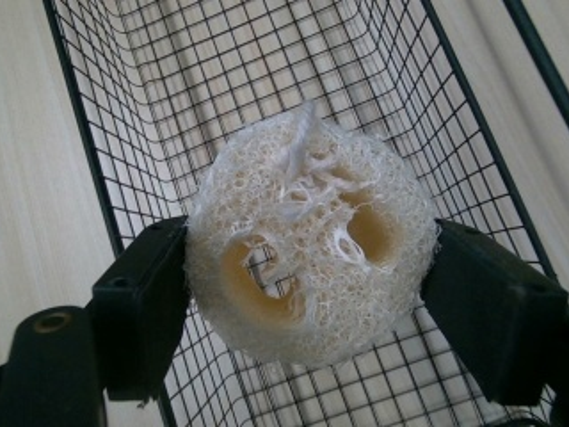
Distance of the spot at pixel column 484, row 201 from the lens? 200 mm
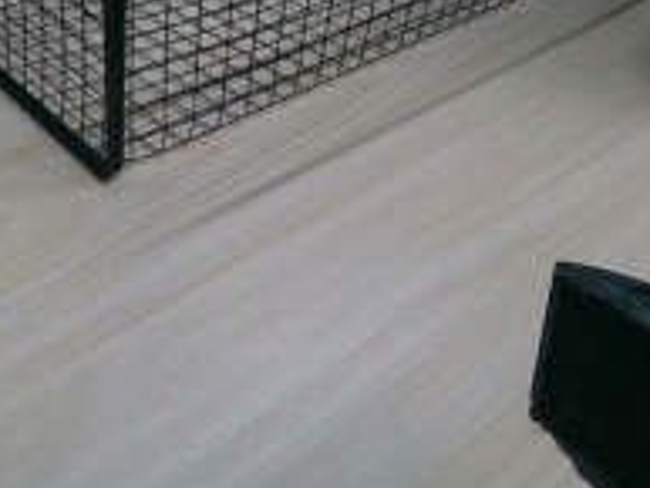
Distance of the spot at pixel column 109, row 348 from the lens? 198 mm
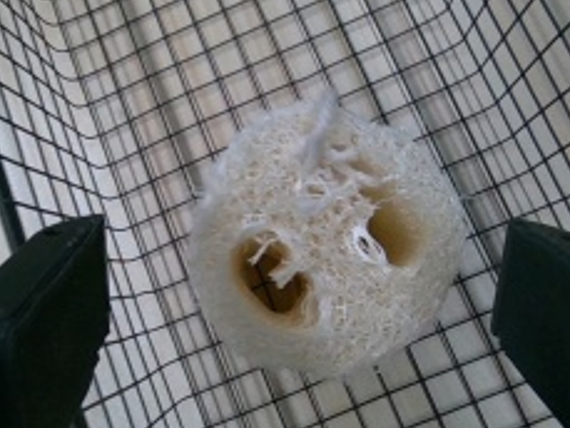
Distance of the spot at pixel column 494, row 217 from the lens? 198 mm
